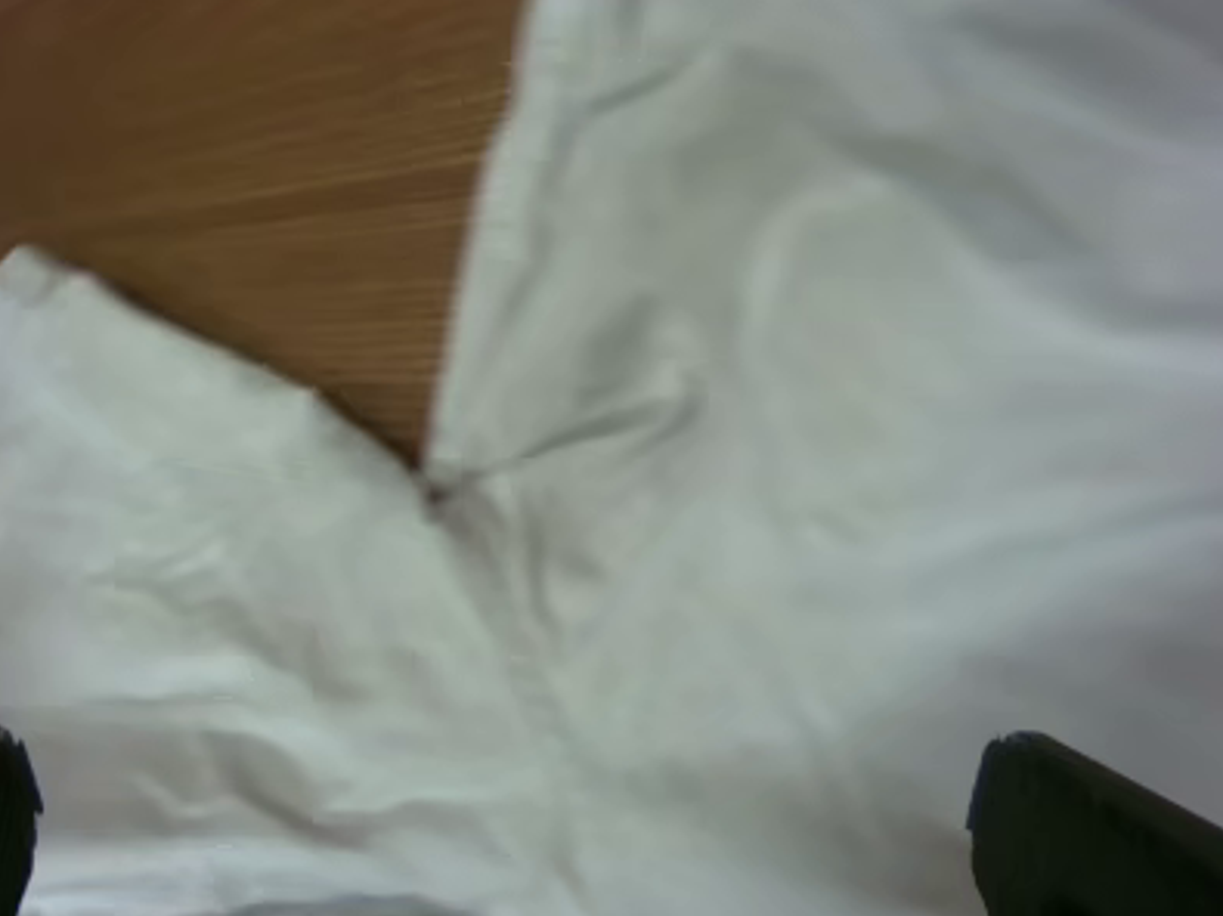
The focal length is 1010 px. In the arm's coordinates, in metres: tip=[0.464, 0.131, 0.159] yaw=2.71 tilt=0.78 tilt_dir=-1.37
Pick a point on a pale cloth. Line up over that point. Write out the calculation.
Pale cloth: at (967, 410)
Where the gripper would land: (858, 671)
Gap right in the picture: about 0.028 m
Gap up in the picture: about 0.060 m
Picture right, in the arm's axes = (cos(yaw), sin(yaw)) = (cos(2.71), sin(2.71)) = (-0.908, 0.418)
Picture up, in the arm's axes = (-sin(yaw), cos(yaw)) = (-0.418, -0.908)
Move = gap right * picture right + gap up * picture up = 0.028 * (-0.908, 0.418) + 0.060 * (-0.418, -0.908) = (-0.051, -0.043) m
Goal = tip + move = (0.464, 0.131) + (-0.051, -0.043) = (0.413, 0.088) m
Length of the move = sqrt((-0.051)^2 + (-0.043)^2) = 0.067 m
Already lined up (within 0.02 m)? 0.067 >= 0.02, so no
